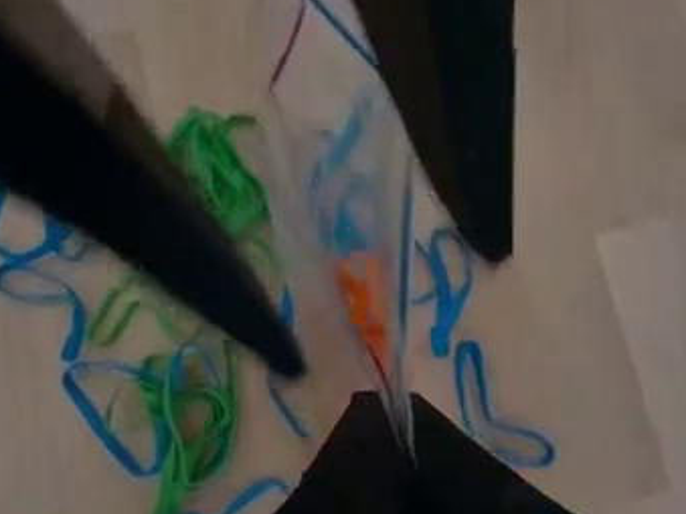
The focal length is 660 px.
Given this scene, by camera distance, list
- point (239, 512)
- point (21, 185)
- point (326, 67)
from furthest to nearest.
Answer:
point (326, 67) > point (239, 512) > point (21, 185)

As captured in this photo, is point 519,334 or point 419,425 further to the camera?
point 519,334

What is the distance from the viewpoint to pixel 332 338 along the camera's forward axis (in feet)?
1.125

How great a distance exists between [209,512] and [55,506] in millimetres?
80

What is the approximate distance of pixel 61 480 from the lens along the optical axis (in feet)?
1.074

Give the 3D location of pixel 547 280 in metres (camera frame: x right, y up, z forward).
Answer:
(0.108, -0.013, 0.348)

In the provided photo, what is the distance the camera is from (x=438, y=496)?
7.3 cm

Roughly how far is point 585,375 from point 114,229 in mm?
305

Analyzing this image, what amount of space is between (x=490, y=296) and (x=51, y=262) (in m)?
0.236

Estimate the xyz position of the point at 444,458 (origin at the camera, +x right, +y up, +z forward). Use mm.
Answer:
(12, -25, 78)

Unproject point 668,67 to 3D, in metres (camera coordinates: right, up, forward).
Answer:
(0.182, 0.105, 0.374)

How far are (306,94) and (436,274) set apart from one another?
12.2 cm

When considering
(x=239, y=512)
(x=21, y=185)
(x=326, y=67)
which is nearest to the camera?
(x=21, y=185)

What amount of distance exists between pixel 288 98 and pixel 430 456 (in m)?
0.314

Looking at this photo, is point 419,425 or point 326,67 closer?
point 419,425

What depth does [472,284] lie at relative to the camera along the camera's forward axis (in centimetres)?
34.8

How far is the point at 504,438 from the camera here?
33.0 cm

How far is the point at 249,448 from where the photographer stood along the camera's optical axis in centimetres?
33.0

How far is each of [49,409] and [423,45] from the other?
317 millimetres

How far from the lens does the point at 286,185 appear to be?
0.360 metres

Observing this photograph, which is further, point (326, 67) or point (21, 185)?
point (326, 67)

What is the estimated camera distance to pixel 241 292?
0.303ft

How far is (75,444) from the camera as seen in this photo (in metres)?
0.331
